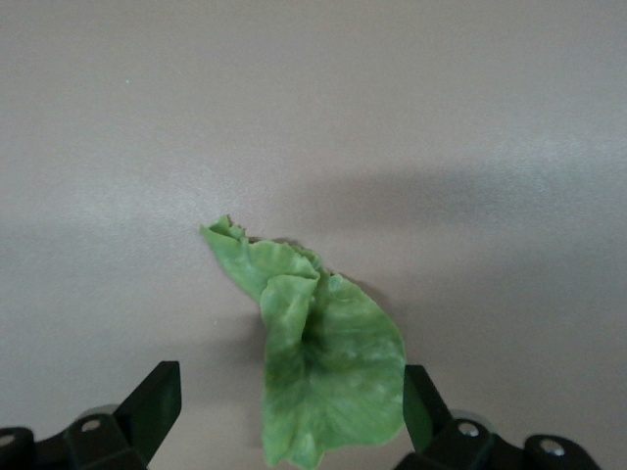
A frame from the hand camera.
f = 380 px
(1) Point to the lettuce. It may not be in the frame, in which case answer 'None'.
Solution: <327, 372>
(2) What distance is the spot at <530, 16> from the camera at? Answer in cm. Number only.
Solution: 20.0
